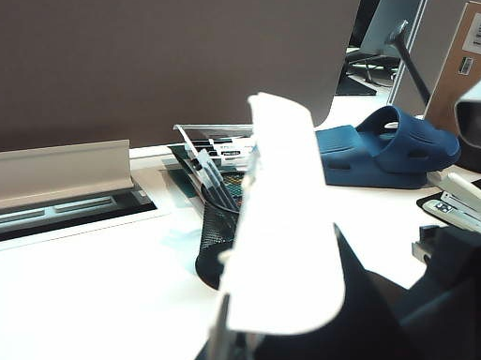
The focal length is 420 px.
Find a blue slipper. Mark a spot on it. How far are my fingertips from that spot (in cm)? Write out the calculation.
Where the fingertips would meet: pixel (226, 348), depth ≈ 9.5 cm
Blue slipper: pixel (370, 155), depth ≈ 68.0 cm
Forward = object depth - fingertip depth = 68.0 - 9.5 = 58.5 cm
Right of the fingertips ≈ 17.4 cm
Down from the fingertips ≈ -7.4 cm
Total distance = √(forward² + right² + down²) = √(58.5² + 17.4² + (-7.4)²) = 61.5 cm
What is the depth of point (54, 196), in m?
0.539
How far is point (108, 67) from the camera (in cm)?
55.5
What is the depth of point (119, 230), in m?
0.498
